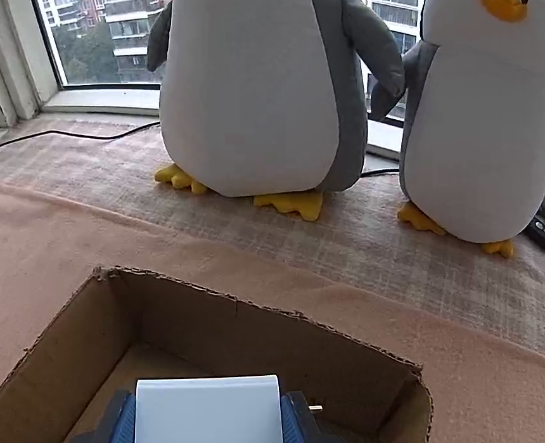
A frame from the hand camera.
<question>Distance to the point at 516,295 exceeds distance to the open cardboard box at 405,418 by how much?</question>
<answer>4 in.</answer>
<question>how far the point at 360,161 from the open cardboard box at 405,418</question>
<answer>8 in.</answer>
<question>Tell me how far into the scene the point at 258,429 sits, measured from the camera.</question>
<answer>4 in.</answer>
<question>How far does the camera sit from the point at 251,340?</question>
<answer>7 in.</answer>
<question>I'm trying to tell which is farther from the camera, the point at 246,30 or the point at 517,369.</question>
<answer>The point at 246,30.</answer>
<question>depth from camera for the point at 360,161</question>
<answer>12 in.</answer>
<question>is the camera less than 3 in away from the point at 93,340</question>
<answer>No.</answer>
